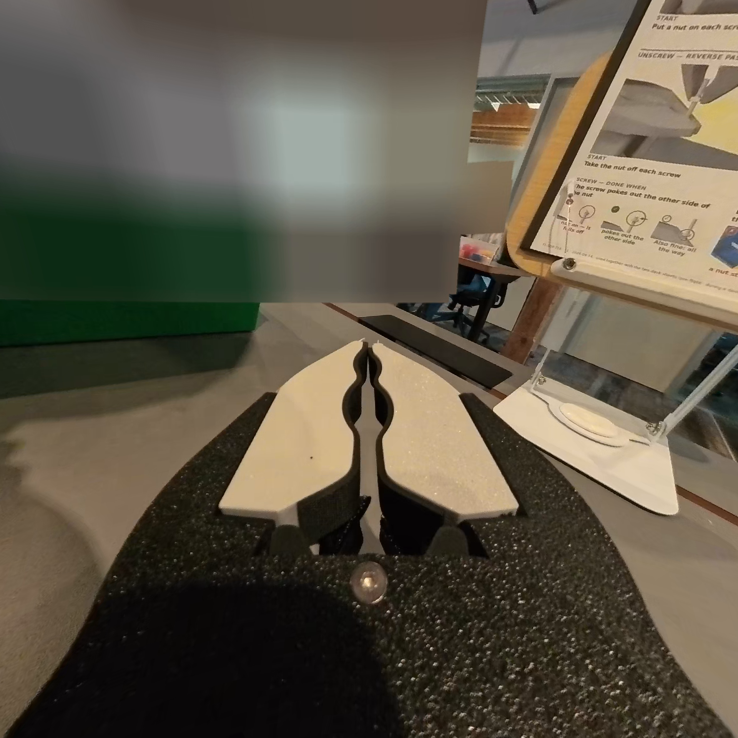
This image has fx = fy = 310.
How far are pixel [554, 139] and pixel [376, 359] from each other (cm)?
About 39 centimeters.

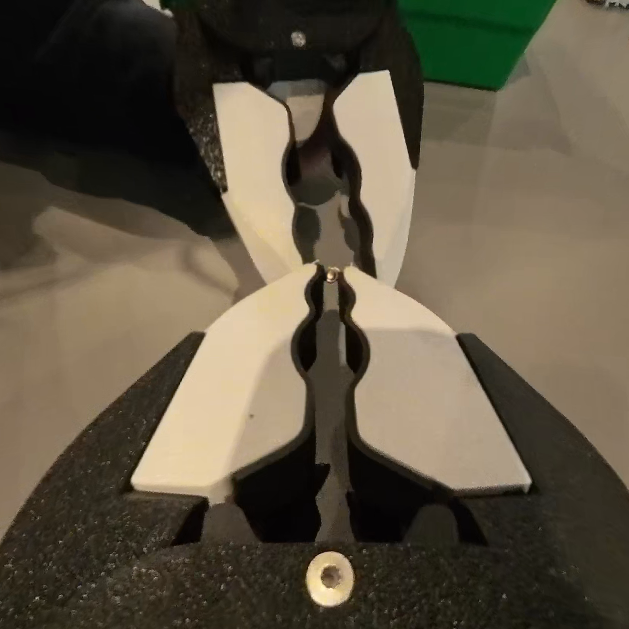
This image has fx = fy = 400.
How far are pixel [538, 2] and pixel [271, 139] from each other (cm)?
About 27 centimeters.

